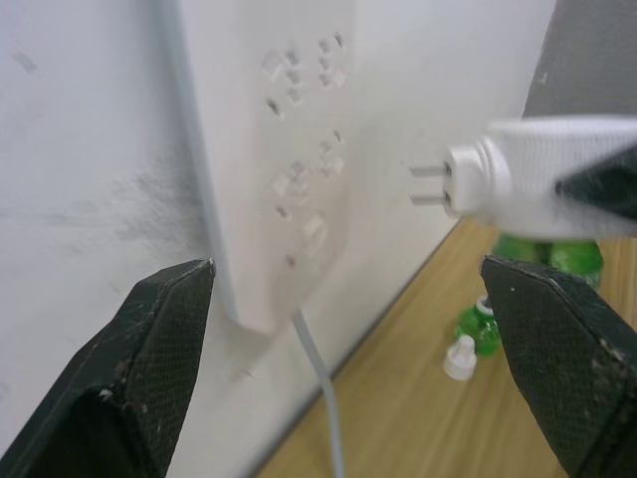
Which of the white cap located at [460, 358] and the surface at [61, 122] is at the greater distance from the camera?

The white cap located at [460, 358].

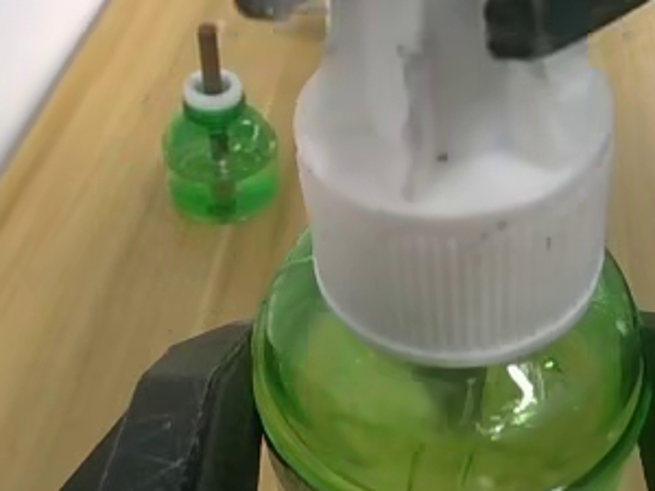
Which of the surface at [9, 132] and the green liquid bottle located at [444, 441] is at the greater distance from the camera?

The surface at [9, 132].

